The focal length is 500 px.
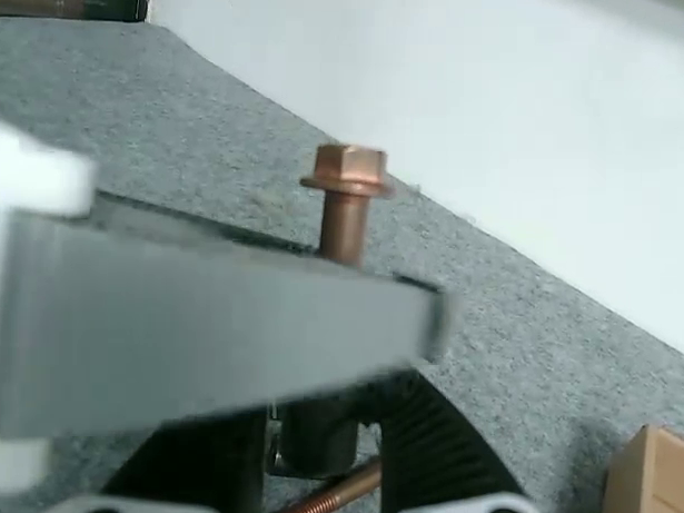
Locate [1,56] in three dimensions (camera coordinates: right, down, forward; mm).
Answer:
(-322, -189, 480)

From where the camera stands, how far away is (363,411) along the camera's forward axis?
0.11 metres

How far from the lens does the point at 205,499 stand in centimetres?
7.6

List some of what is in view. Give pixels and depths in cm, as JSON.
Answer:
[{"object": "bolt", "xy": [347, 204], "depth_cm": 10.4}, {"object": "sleeve", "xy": [318, 440], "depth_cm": 11.1}]

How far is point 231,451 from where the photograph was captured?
87 mm

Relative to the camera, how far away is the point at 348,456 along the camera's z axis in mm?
116

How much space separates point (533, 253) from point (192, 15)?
0.51 metres

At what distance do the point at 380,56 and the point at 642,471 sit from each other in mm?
415

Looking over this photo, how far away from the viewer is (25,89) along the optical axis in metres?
0.44

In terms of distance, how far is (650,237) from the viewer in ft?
1.32

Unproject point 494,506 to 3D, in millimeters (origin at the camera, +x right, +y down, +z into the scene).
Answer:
(23, 38, 75)

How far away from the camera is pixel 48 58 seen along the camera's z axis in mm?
506

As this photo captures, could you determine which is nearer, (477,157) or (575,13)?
(575,13)

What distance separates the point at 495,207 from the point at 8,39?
0.52m

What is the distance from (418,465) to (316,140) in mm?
481

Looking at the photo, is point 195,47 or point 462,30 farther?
point 195,47

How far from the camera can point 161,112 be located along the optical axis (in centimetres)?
48.3

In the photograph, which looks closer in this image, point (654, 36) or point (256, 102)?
point (654, 36)
